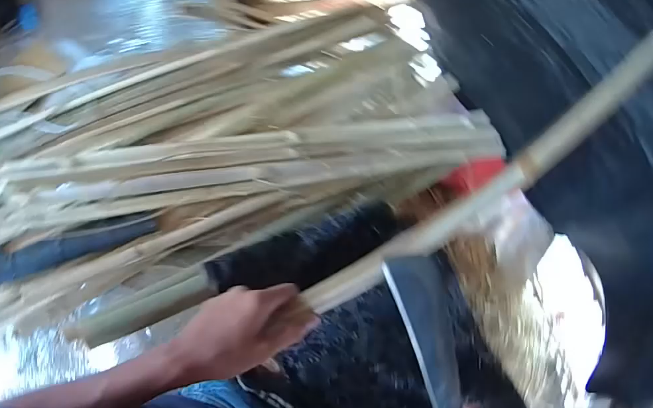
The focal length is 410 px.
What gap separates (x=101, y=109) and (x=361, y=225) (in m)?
0.512

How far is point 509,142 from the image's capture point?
84.0 centimetres

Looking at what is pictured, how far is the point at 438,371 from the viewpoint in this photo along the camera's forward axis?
355mm

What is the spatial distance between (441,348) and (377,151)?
1.548 ft

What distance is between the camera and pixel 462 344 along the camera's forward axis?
630mm

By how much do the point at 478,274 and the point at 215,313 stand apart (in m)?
0.984

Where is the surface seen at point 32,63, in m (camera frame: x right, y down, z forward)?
(-0.624, -0.304, 0.674)

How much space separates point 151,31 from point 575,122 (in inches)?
31.68

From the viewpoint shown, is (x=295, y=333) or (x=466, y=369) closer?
(x=295, y=333)

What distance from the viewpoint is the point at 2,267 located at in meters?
0.503

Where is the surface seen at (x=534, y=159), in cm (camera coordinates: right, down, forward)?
(23.9, -4.4, 41.7)

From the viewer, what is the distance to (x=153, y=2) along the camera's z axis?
0.801m

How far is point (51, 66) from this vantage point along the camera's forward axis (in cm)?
68.2

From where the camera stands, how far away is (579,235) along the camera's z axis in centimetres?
86.3

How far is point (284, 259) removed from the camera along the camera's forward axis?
59.0cm

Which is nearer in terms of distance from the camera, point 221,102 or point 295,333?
point 295,333

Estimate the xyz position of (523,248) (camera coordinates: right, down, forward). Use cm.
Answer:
(58.2, 13.5, 108.9)

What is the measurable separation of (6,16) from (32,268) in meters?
0.705

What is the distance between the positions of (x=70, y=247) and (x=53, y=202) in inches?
3.37

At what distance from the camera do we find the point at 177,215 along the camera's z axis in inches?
24.46

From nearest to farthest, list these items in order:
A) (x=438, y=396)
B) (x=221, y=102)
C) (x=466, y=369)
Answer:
(x=438, y=396), (x=466, y=369), (x=221, y=102)

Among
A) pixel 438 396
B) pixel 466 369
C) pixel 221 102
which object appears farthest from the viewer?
pixel 221 102
